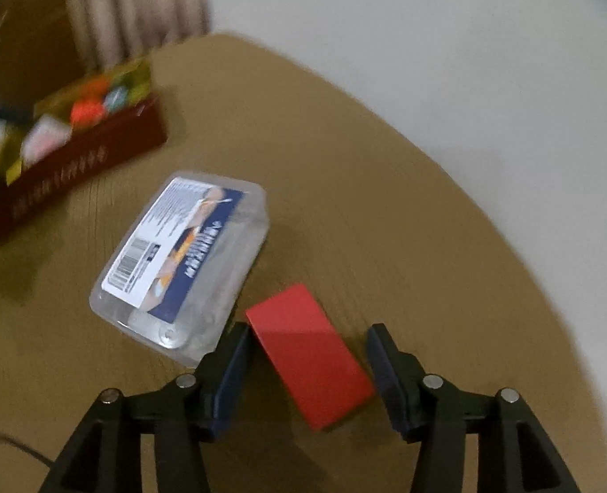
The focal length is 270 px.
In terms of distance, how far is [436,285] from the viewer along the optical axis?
0.165 m

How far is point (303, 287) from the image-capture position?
129mm

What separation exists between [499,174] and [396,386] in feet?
0.510

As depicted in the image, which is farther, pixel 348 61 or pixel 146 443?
pixel 348 61

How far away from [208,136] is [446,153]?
0.699 ft

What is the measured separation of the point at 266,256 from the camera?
0.170 meters

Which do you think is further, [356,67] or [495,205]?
[356,67]

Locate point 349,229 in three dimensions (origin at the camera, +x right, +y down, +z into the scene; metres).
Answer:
(0.032, -0.012, 0.186)

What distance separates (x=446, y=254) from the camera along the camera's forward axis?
0.179m

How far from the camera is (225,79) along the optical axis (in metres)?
0.320

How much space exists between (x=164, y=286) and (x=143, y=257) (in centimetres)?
2.3

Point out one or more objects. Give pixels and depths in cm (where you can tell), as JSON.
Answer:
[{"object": "brown round table", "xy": [402, 215], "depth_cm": 19.6}, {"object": "curtain", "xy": [137, 7]}, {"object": "blue-and-white label", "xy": [181, 260], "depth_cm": 12.8}, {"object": "flat red block", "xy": [309, 353], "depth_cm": 11.0}]

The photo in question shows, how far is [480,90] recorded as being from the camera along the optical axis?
0.130m

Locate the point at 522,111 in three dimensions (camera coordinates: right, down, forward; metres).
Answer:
(0.132, -0.083, 0.109)

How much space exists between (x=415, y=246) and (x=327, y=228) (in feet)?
0.210

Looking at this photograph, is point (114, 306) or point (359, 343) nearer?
point (114, 306)

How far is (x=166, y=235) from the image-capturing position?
135 mm

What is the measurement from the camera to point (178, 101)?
0.283m
